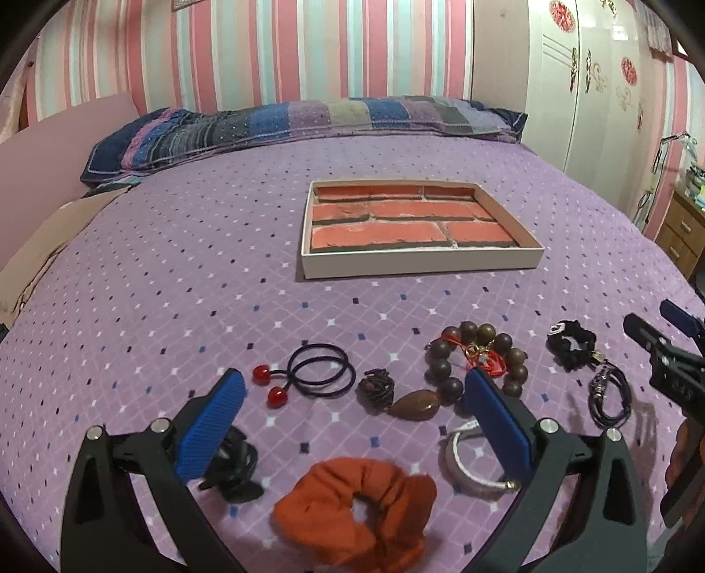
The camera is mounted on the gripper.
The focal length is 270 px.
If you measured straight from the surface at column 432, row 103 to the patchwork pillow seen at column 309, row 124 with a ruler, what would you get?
roughly 62 centimetres
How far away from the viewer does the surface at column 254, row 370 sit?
roughly 21 centimetres
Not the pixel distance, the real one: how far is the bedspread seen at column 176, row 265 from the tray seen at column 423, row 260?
roughly 36 centimetres
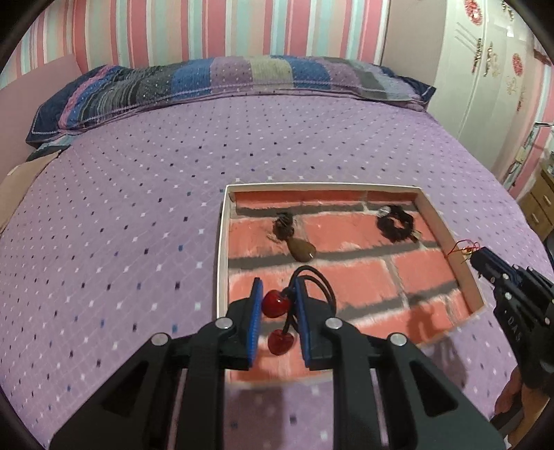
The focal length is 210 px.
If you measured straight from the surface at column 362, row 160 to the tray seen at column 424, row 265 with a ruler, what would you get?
roughly 26 centimetres
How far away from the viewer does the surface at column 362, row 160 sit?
roughly 41 centimetres
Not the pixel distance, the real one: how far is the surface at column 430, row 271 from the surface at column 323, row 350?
roughly 27 centimetres
